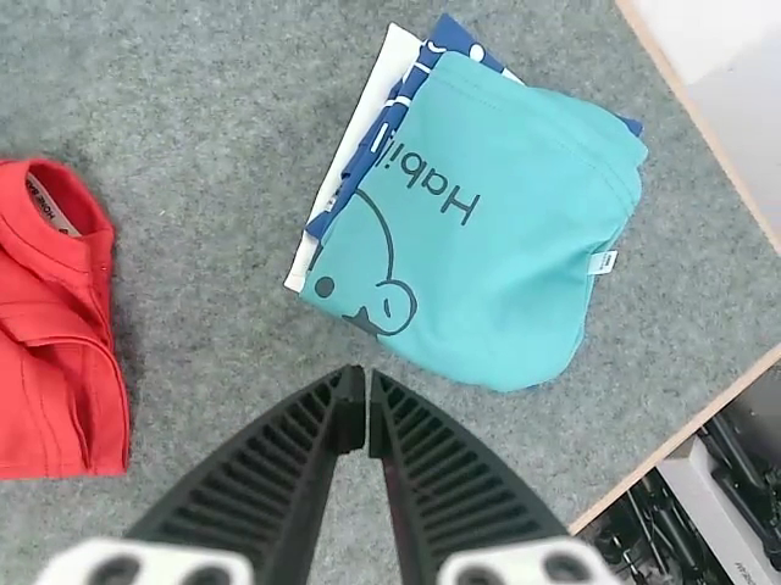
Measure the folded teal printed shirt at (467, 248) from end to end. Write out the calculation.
True span ≈ 16.0 cm
Endpoints: (421, 364), (533, 88)
Span in pixels = sqrt((533 - 421)^2 + (364 - 88)^2) = 298 px
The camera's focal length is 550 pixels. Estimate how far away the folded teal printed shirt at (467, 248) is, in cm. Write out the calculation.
Distance = focal length * true span / span in pixels = 550 * 16.0 / 298 = 29.5 cm
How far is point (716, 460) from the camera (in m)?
1.001
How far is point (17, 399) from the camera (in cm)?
25.9
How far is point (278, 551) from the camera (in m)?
0.079
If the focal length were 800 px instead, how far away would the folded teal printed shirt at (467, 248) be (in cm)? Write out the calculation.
Distance = focal length * true span / span in pixels = 800 * 16.0 / 298 = 43.0 cm
